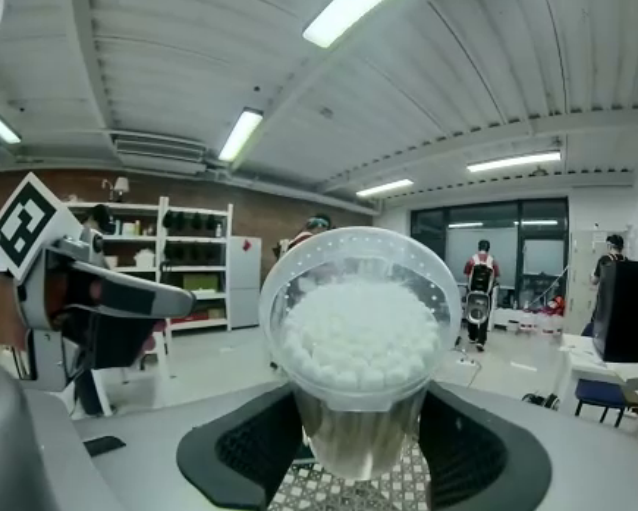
### Estimate depth: point (201, 254).
Roughly 11 feet.

### Hey, which is nearer the camera, point (515, 322) or point (299, 175)?
Point (515, 322).

### Estimate how far from the lens point (238, 209) is.
Roughly 14 feet.

### Estimate the camera's range to point (430, 107).
Roughly 7 feet.

